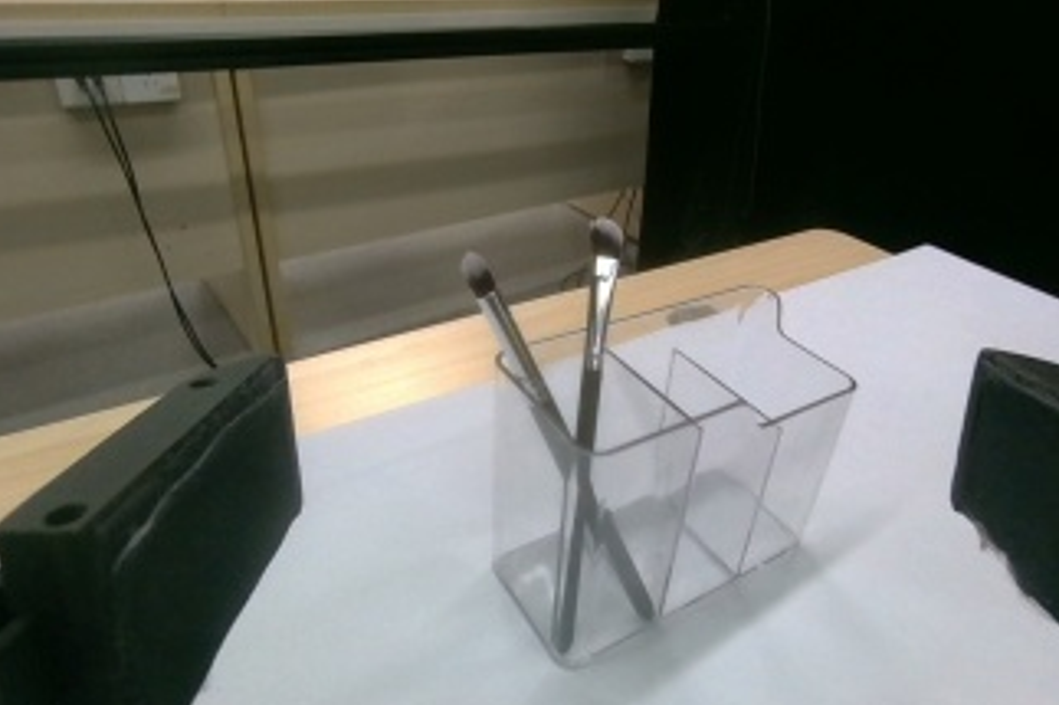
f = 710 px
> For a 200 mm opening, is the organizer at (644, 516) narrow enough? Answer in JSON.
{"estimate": true}
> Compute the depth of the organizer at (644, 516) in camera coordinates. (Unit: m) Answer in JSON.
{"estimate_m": 0.226}
